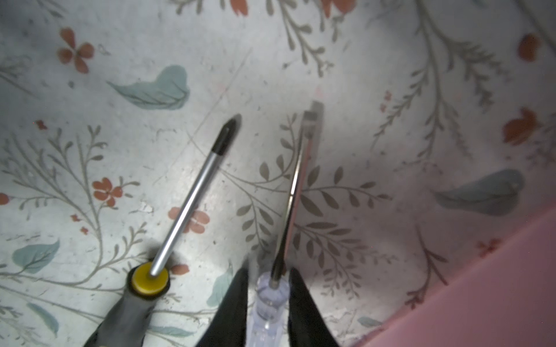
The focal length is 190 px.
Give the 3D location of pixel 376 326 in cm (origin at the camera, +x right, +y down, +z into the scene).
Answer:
(5.8, 7.9, 10.4)

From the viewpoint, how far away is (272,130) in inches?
2.85

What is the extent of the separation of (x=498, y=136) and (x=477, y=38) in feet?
0.110

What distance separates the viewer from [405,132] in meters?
0.071

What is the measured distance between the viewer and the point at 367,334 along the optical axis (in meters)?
0.106

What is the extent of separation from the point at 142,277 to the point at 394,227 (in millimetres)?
110

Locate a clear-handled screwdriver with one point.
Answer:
(269, 297)

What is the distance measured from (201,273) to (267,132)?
74 millimetres

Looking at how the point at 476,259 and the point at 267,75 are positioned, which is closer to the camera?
the point at 267,75

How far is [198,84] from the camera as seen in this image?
68 mm

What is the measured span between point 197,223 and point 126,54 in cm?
6.5

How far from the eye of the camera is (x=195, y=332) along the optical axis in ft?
0.364

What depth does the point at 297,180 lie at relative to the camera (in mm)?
77

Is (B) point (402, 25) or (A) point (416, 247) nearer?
(B) point (402, 25)

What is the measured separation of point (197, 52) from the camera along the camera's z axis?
65 millimetres

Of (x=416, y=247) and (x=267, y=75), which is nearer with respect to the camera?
(x=267, y=75)

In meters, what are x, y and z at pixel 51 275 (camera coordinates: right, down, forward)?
(-0.113, 0.052, 0.101)

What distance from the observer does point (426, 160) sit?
0.242 ft
